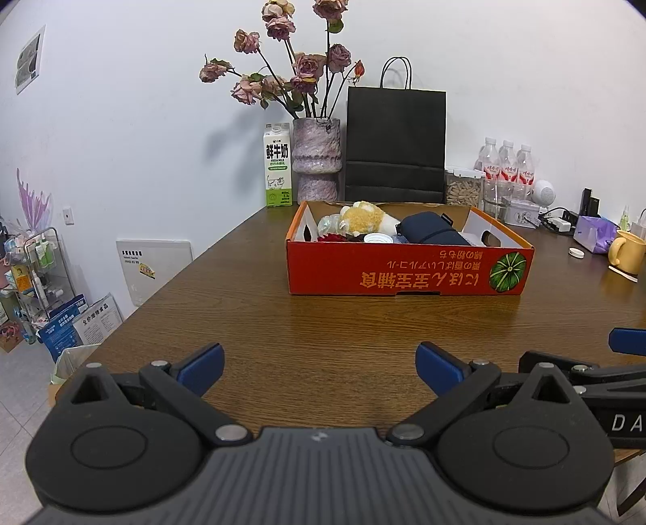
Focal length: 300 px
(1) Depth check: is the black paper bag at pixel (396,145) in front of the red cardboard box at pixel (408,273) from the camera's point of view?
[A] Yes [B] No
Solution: B
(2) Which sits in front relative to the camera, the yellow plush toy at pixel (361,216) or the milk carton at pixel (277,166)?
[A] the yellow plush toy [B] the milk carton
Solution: A
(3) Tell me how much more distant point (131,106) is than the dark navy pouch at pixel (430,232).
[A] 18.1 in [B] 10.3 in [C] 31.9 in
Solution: A
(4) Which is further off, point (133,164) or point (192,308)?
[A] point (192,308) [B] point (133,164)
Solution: B
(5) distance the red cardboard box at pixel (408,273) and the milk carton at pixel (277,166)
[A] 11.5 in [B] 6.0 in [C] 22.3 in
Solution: C
